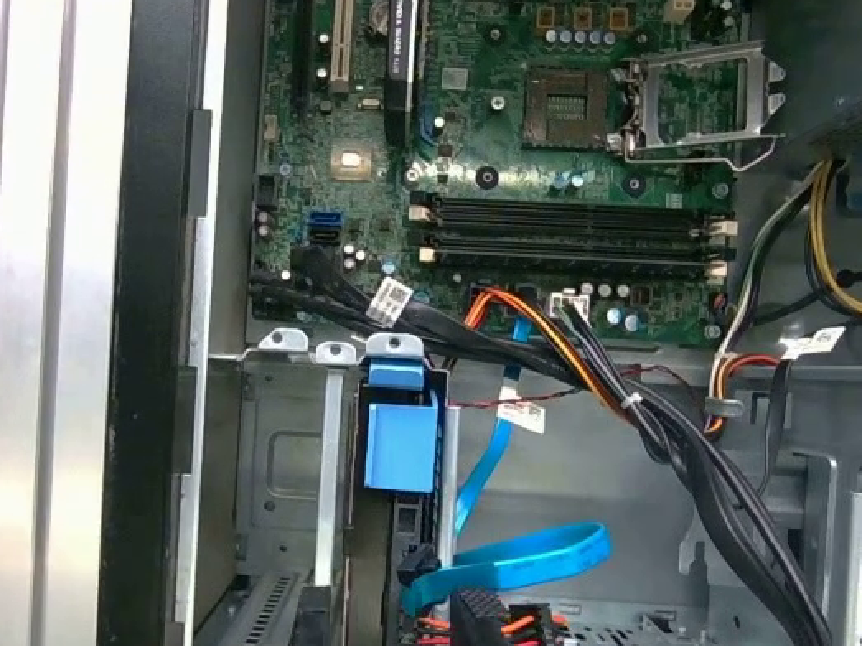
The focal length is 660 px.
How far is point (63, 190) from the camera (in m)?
0.371
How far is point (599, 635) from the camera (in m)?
0.329
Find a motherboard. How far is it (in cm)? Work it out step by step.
Pixel: (526, 127)
Endpoints: (261, 123), (738, 156)
Span in the image = sqrt((738 - 261)^2 + (156 - 123)^2) = 478 px
True span ≈ 24.0 cm
Distance from the camera = focal length * true span / span in the image = 660 * 24.0 / 478 = 33.1 cm
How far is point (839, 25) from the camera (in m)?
0.267
